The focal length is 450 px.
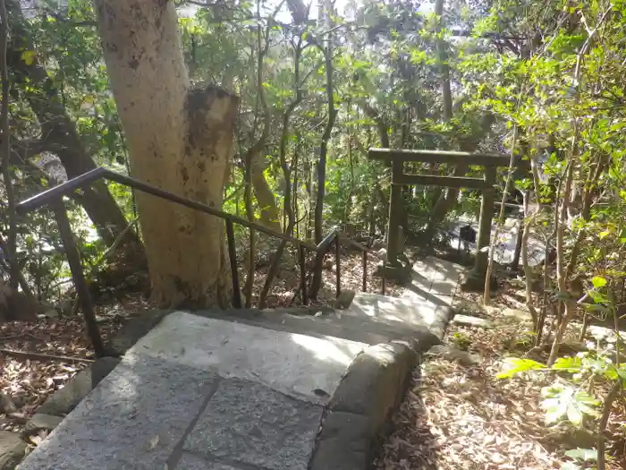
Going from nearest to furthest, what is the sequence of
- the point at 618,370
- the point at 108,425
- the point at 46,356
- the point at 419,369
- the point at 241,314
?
the point at 618,370 < the point at 108,425 < the point at 46,356 < the point at 419,369 < the point at 241,314

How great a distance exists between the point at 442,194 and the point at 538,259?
250 cm

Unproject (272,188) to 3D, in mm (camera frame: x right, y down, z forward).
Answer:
(-810, -925, 8984)

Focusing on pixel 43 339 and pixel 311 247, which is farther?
pixel 311 247

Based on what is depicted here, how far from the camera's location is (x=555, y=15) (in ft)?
17.7

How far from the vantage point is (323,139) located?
564 cm

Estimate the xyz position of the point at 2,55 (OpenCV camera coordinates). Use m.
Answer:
(-2.21, -1.28, 3.21)

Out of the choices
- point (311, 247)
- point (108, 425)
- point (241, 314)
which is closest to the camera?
point (108, 425)

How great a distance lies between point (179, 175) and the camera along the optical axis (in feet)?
9.96

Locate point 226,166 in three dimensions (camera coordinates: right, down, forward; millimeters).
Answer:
(-633, -505, 3311)

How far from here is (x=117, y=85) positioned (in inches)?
111

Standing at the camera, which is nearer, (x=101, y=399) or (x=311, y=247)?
(x=101, y=399)

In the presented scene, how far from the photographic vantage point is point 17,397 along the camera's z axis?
2.16 metres

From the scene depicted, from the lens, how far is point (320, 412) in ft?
6.20

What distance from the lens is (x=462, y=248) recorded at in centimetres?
999

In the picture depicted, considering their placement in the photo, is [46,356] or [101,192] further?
[101,192]

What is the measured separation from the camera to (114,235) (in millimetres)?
5887

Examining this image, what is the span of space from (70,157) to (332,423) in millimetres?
5051

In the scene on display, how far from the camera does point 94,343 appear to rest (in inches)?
84.9

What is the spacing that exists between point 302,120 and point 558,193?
12.1ft

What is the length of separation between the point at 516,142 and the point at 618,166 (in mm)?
2622

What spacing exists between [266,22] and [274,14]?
1.04ft

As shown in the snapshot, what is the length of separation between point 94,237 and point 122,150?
206 centimetres
